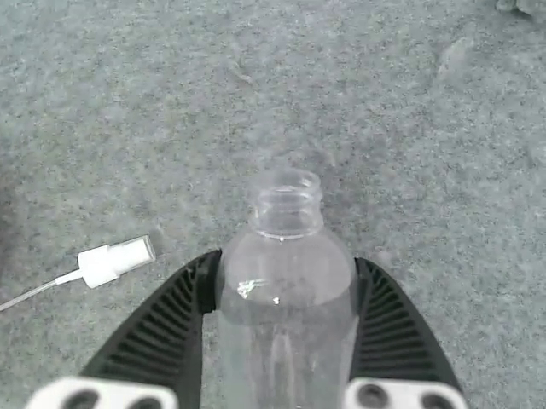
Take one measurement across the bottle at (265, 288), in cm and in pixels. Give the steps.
True span ≈ 4.5 cm
Opposite edges: (216, 288), (356, 288)
Span in pixels = 356 − 216 = 140 px
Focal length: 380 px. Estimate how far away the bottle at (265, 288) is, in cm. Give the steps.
Distance from the camera = focal length × true span ÷ span in pixels = 380 × 4.5 ÷ 140 = 12.2 cm
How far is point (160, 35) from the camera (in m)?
0.325
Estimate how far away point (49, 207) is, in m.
0.268
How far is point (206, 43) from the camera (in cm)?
32.2
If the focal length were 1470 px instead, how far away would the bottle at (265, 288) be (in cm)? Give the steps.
Distance from the camera = focal length × true span ÷ span in pixels = 1470 × 4.5 ÷ 140 = 47.2 cm
